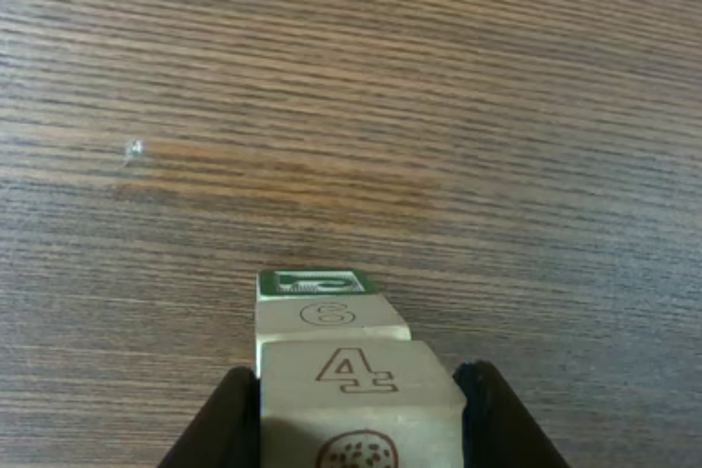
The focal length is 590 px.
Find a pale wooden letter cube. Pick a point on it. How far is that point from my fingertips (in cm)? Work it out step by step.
Where the fingertips would meet: at (357, 400), depth ≈ 9.5 cm
Pale wooden letter cube: at (364, 401), depth ≈ 8.4 cm
Ahead = object depth − fingertip depth = 8.4 − 9.5 = -1.1 cm
Right of the fingertips ≈ 0.1 cm
Down from the fingertips ≈ -0.4 cm
Total distance = √(ahead² + right² + down²) = √((-1.1)² + 0.1² + (-0.4)²) = 1.2 cm
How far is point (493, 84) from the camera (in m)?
0.177
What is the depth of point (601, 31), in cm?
18.1
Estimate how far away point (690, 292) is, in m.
0.195
